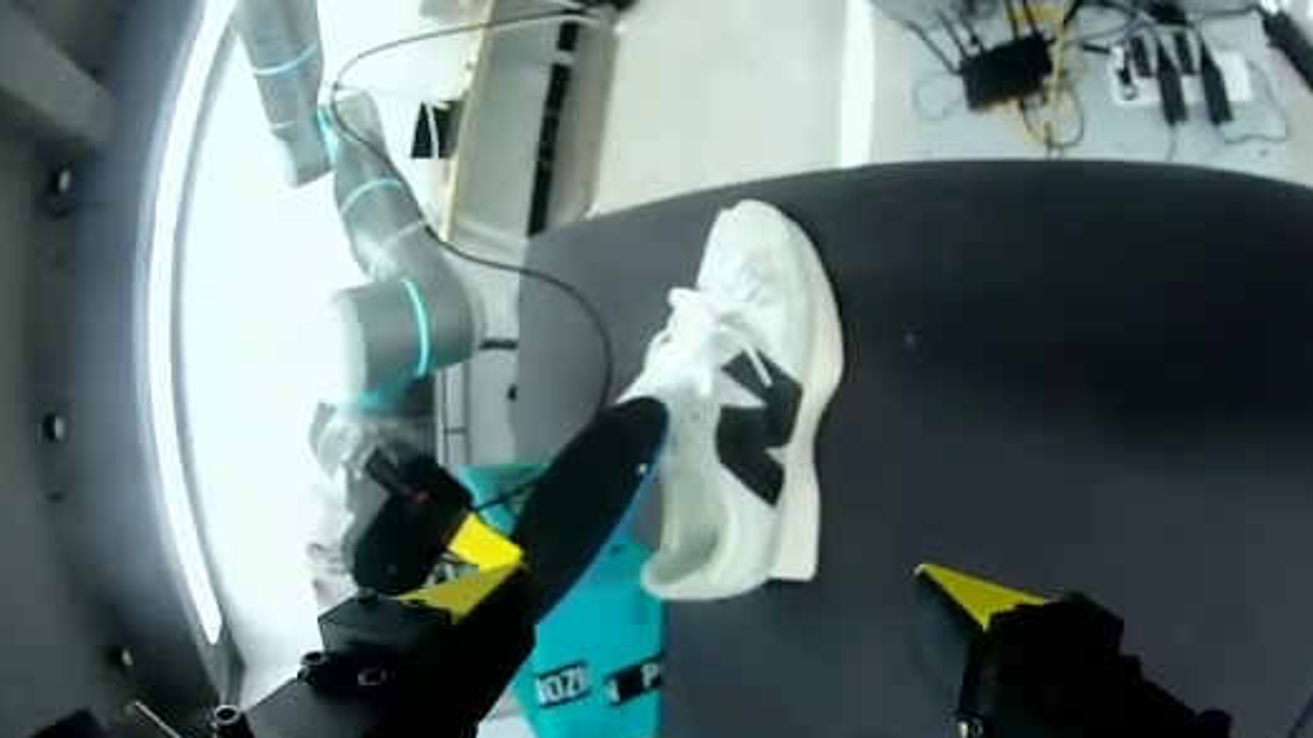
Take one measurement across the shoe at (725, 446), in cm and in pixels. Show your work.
Physical span ≈ 28.1 cm
Endpoints: (705, 598), (758, 201)
Span in the image = √((758 − 705)² + (598 − 201)²) = 401 px
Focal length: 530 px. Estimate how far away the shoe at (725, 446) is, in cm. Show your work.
Distance = focal length × physical span ÷ span in the image = 530 × 28.1 ÷ 401 = 37.1 cm
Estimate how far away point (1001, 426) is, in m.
0.27
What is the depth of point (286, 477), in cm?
241.4
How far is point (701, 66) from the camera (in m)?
1.83
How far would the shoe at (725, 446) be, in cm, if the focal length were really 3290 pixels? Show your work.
Distance = focal length × physical span ÷ span in the image = 3290 × 28.1 ÷ 401 = 230.5 cm
